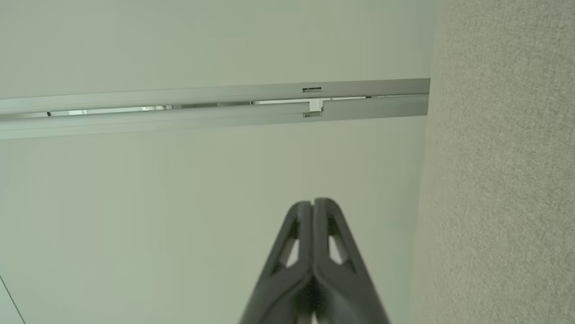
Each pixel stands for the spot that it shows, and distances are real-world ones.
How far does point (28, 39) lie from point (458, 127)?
42.3 centimetres

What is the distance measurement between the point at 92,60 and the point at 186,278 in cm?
29.3

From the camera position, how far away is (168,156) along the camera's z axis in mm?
489

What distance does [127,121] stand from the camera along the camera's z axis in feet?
1.567

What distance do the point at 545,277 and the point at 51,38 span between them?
46.9cm

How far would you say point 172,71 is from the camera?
0.452m

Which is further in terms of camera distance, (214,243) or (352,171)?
(352,171)

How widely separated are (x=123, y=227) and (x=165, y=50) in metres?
0.226

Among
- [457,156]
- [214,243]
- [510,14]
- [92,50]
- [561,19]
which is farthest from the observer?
[214,243]

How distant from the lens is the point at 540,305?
0.194 m

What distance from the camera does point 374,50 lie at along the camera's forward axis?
48.7cm

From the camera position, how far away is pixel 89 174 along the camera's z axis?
495mm

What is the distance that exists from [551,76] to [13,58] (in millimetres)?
490

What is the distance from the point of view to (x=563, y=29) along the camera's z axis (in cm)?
17.1

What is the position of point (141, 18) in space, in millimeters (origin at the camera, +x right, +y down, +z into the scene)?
(-144, -142, 421)

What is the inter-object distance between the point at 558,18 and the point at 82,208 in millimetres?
511

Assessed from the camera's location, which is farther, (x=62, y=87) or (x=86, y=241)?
(x=86, y=241)

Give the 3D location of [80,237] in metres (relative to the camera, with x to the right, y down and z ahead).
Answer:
(-0.265, 0.097, 0.535)

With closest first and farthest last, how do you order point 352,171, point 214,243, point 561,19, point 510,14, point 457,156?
1. point 561,19
2. point 510,14
3. point 457,156
4. point 214,243
5. point 352,171

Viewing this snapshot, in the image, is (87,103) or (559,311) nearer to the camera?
(559,311)

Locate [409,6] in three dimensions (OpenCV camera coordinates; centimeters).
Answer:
(14.0, -17.6, 47.2)

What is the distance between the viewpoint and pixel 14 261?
0.606 m

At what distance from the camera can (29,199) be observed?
1.745 ft
